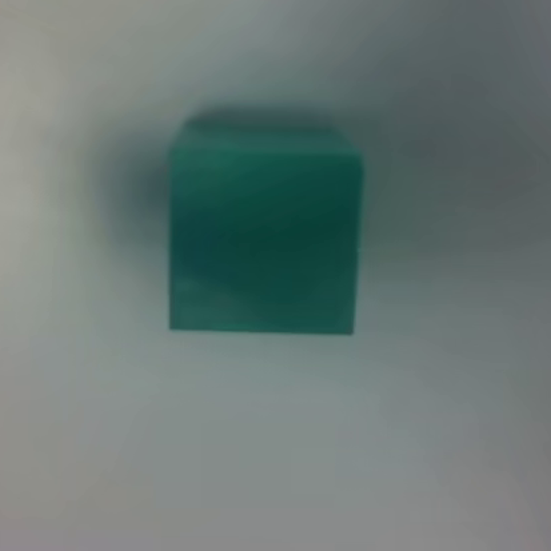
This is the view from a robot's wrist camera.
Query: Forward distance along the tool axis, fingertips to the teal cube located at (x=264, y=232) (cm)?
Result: 6
